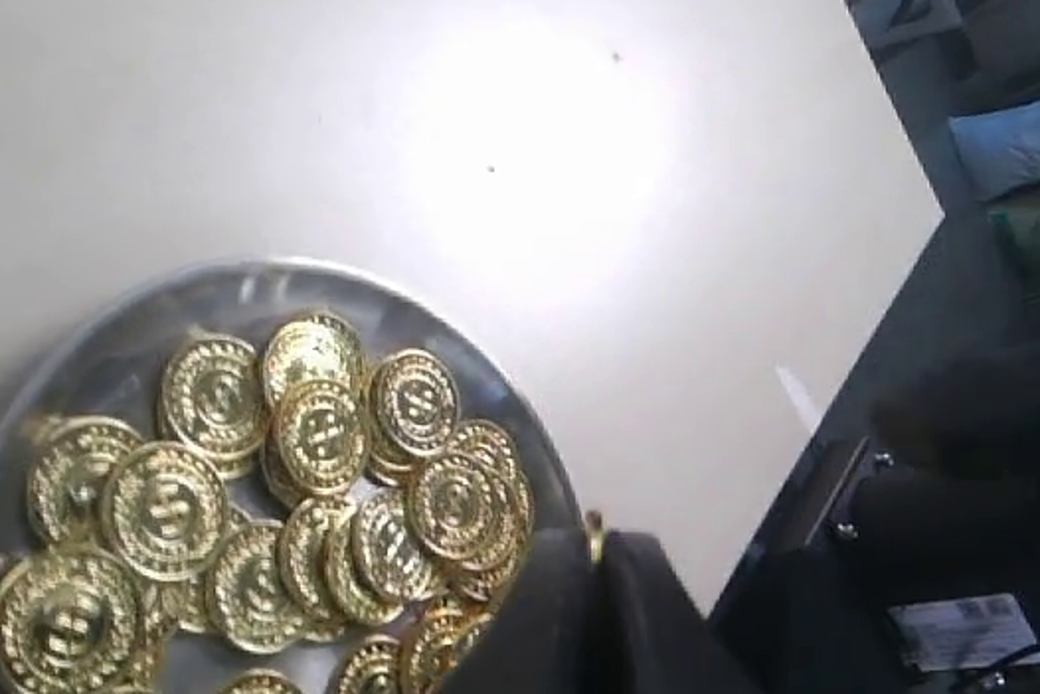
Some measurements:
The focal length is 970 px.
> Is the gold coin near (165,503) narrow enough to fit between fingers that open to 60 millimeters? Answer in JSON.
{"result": true}
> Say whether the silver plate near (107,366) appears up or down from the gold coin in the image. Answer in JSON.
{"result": "up"}
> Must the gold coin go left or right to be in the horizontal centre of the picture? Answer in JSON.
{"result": "right"}
